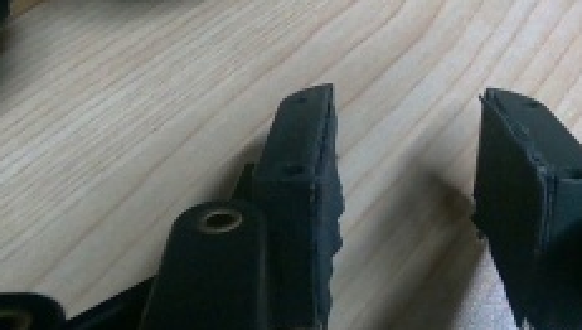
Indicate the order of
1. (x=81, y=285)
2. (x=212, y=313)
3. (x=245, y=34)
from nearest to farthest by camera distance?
(x=212, y=313), (x=81, y=285), (x=245, y=34)

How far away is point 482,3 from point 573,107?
3.5 cm

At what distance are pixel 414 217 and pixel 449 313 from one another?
0.02 metres

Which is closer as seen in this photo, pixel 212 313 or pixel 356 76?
pixel 212 313

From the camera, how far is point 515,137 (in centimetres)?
7.6

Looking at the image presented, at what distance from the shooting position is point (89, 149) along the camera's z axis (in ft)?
0.39

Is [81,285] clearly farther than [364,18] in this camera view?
No

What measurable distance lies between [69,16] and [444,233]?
0.326ft

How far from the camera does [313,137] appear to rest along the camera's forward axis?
81 mm

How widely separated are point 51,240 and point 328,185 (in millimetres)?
59

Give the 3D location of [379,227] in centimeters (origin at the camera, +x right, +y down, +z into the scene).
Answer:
(1.8, 1.2, 10.9)

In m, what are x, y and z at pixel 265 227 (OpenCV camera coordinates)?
(-0.003, 0.008, 0.070)

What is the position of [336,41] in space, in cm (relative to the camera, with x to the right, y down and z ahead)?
(1.1, -3.0, 12.9)

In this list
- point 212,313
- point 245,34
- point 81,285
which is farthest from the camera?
point 245,34

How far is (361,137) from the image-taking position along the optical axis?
0.12 metres

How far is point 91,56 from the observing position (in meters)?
0.13

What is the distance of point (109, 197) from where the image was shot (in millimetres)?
113

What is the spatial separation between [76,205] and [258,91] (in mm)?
43

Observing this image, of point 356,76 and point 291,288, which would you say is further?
point 356,76

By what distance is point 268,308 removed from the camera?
6.6 cm

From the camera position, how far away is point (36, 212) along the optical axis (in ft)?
0.37

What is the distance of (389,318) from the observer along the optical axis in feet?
0.33
